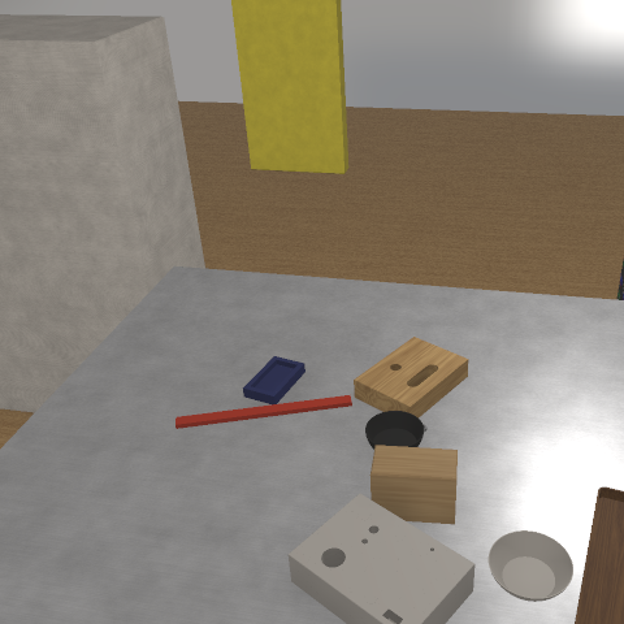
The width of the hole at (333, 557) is 2.4 cm.
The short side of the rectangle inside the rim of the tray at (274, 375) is 3.5 cm.
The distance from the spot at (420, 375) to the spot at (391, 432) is 10.8 cm.
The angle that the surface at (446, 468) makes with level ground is 0°.
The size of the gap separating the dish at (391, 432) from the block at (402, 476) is 3.7 cm.
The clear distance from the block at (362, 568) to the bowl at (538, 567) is 1.6 cm.
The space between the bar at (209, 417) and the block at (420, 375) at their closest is 0.6 cm.
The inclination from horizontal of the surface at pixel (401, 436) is 2°.
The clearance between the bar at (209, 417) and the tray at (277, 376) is 0.6 cm.
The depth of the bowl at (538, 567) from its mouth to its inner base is 2.2 cm.
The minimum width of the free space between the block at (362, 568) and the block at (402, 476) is 0.7 cm.
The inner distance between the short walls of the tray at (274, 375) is 6.9 cm.
